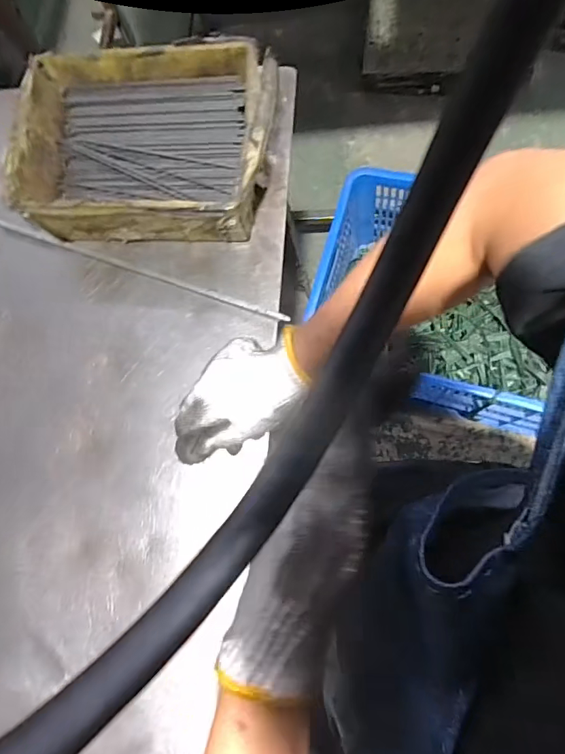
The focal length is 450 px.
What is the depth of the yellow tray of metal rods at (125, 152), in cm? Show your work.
Opposite edges: (9, 138), (271, 138)
Physical size ≈ 26.7 cm
Size in pixels = 271 - 9 = 262 px
Distance from the camera = focal length * physical size / size in pixels = 450 * 26.7 / 262 = 45.9 cm
